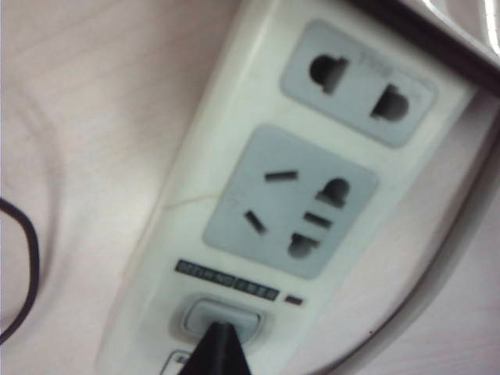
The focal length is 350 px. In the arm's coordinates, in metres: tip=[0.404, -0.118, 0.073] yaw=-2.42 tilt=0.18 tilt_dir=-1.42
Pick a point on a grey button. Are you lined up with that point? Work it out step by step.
Grey button: at (207, 312)
Spot straight below the gripper: (222, 318)
Gap right in the image ≈ -0.004 m
Gap up in the image ≈ 0.002 m
Image right, in the arm's axes = (cos(yaw), sin(yaw)) = (cos(-2.42), sin(-2.42)) = (-0.751, -0.661)
Image up, in the arm's axes = (-sin(yaw), cos(yaw)) = (0.661, -0.751)
Move = gap right × image right + gap up × image up = -0.004 × (-0.751, -0.661) + 0.002 × (0.661, -0.751) = (0.004, 0.001) m
Target = tip + move = (0.404, -0.118) + (0.004, 0.001) = (0.408, -0.117) m
Length of the move = √(0.004² + 0.001²) = 0.004 m
Lined up (within 0.02 m)? 0.004 < 0.02, so yes
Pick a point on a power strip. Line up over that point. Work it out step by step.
Power strip: at (323, 115)
Spot straight below the gripper: (222, 318)
Gap right in the image ≈ 0.023 m
Gap up in the image ≈ 0.057 m
Image right, in the arm's axes = (cos(yaw), sin(yaw)) = (cos(-2.42), sin(-2.42)) = (-0.751, -0.661)
Image up, in the arm's axes = (-sin(yaw), cos(yaw)) = (0.661, -0.751)
Move = gap right × image right + gap up × image up = 0.023 × (-0.751, -0.661) + 0.057 × (0.661, -0.751) = (0.020, -0.058) m
Target = tip + move = (0.404, -0.118) + (0.020, -0.058) = (0.424, -0.176) m
Length of the move = √(0.020² + (-0.058)²) = 0.061 m
Lined up before moving (within 0.02 m)? 0.061 ≥ 0.02, so no
